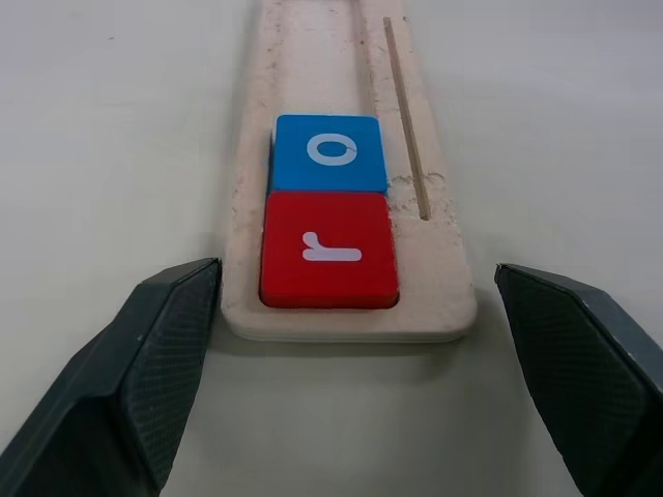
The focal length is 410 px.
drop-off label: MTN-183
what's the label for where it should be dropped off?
MTN-183
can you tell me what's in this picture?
a pale wooden tray holding a blue tile and a red tile with white letters on them sits on a light surface, with two dark gripper fingers reaching in from the sides.
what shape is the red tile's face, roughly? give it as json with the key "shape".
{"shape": "square with rounded corners"}
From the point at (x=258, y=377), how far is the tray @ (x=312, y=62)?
approximately 11.3 centimeters
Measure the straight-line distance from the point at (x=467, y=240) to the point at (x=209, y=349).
approximately 7.6 centimeters
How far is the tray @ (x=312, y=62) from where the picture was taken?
approximately 14.8 centimeters
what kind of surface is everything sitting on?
a smooth, plain whitish-grey surface
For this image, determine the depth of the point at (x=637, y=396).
approximately 5.9 centimeters
